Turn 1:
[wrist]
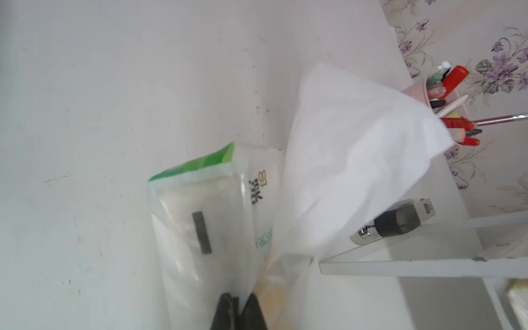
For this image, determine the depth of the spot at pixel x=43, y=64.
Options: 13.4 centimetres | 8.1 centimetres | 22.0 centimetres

22.0 centimetres

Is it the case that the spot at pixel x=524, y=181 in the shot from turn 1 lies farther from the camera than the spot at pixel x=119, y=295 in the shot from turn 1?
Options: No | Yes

Yes

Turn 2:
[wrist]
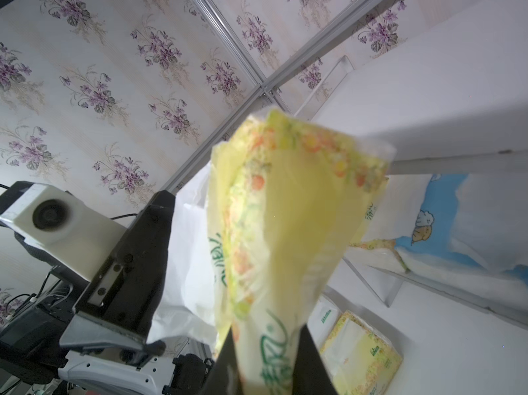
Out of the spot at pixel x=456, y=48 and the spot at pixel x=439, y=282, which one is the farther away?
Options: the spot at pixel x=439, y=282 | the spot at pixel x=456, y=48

the spot at pixel x=439, y=282

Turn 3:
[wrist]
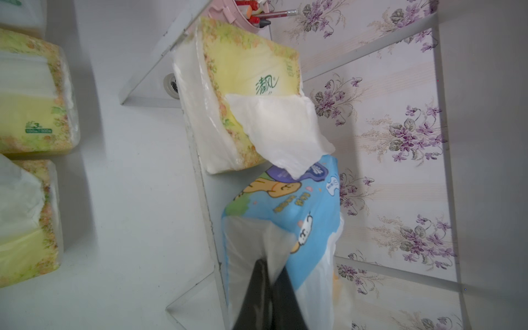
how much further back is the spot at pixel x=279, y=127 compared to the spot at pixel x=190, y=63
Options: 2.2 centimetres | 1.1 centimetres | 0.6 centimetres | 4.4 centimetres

4.4 centimetres

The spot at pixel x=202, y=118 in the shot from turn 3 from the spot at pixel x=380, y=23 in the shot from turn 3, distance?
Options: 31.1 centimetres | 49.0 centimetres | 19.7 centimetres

49.0 centimetres

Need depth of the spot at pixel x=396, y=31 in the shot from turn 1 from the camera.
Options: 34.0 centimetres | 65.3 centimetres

65.3 centimetres

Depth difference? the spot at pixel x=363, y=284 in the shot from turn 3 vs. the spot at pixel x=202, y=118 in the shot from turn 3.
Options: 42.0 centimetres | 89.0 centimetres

42.0 centimetres

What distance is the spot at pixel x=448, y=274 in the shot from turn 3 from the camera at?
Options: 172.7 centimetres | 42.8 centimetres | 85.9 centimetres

42.8 centimetres

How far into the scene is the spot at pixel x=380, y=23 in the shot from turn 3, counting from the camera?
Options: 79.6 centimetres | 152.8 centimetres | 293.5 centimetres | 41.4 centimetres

41.4 centimetres

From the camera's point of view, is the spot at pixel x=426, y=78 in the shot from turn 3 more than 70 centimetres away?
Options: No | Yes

No

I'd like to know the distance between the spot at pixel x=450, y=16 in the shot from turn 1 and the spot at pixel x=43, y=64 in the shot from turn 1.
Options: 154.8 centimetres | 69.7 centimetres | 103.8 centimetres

69.7 centimetres

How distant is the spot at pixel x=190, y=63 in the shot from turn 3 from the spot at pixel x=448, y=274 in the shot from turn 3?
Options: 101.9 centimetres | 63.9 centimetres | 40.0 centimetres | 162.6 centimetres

63.9 centimetres

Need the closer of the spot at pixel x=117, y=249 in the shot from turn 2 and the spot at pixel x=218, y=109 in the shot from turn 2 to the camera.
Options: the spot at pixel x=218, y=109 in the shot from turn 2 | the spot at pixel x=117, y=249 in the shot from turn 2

the spot at pixel x=117, y=249 in the shot from turn 2

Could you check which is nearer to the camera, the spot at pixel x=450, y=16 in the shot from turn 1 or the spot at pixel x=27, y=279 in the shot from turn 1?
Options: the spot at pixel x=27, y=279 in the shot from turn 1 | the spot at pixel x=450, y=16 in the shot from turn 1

the spot at pixel x=27, y=279 in the shot from turn 1

